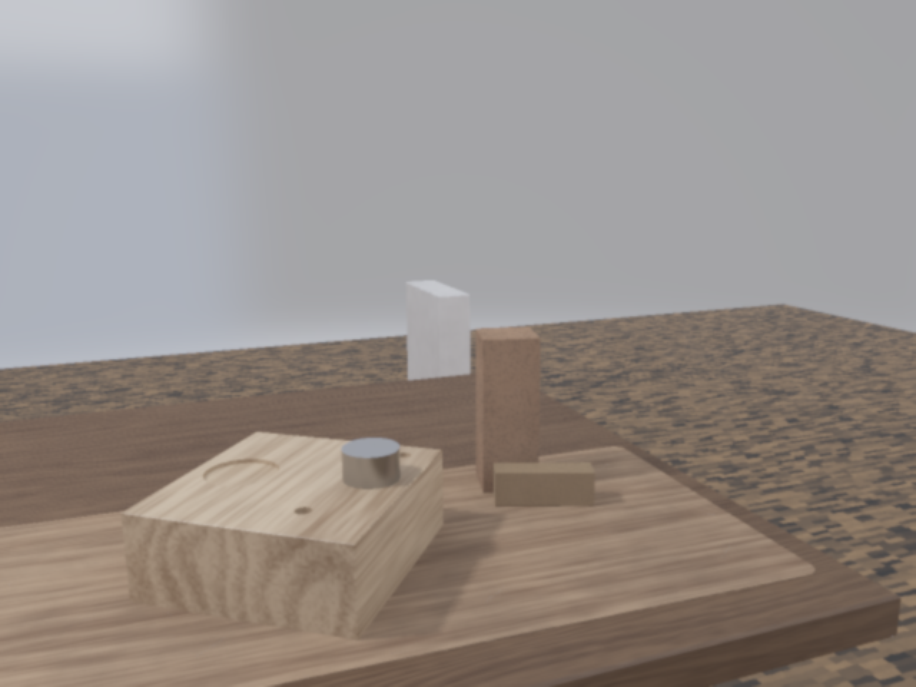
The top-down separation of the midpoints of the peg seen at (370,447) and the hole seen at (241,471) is 8.9 cm.
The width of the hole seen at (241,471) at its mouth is 5.0 cm.
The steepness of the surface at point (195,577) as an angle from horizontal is 90°.
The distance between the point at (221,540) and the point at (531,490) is 24.8 cm.
